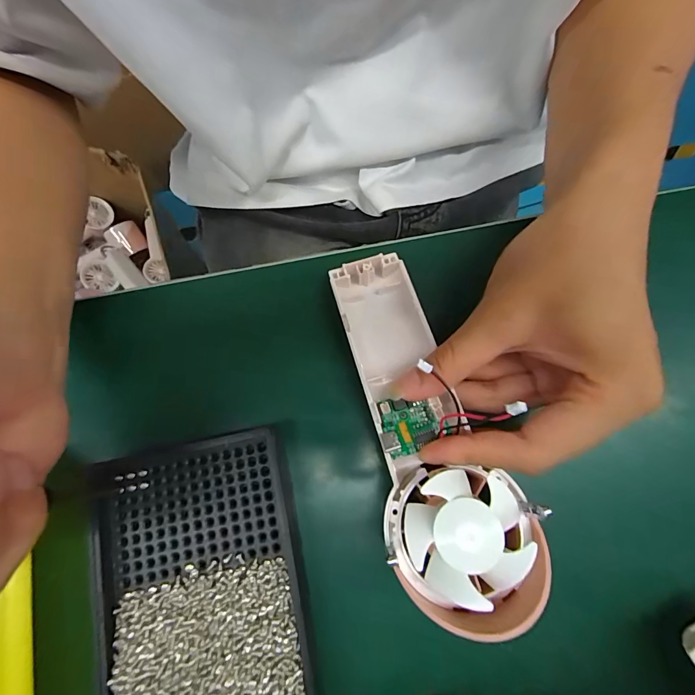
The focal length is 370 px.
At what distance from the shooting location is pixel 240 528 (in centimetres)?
17.9

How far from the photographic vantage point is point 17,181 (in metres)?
0.197

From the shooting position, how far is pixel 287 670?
0.158 metres

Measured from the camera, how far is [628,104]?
169 millimetres

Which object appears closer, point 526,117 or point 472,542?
point 472,542

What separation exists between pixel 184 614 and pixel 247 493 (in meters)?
0.056

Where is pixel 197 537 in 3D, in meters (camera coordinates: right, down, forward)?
(-0.072, 0.091, 0.178)

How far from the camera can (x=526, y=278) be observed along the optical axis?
0.503ft

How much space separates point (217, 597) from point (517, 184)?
389 millimetres

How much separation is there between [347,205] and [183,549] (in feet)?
0.935

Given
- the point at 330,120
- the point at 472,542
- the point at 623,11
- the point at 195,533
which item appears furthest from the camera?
the point at 330,120

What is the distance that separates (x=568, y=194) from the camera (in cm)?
15.9

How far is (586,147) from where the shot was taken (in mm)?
172

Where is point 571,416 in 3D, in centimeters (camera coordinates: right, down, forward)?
(8.3, 2.6, 13.7)

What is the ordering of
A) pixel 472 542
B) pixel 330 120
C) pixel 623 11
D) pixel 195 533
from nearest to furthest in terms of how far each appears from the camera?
pixel 472 542
pixel 195 533
pixel 623 11
pixel 330 120

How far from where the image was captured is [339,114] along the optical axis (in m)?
0.293

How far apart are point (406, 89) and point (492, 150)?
10.6cm

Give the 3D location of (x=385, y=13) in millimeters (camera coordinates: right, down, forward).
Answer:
(25, -218, 241)

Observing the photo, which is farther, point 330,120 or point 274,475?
point 330,120

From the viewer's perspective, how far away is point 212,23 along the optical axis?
22.1 cm

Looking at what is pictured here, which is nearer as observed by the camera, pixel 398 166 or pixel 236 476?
pixel 236 476

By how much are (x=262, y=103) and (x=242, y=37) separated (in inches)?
1.76

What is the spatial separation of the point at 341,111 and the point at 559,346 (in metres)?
0.254
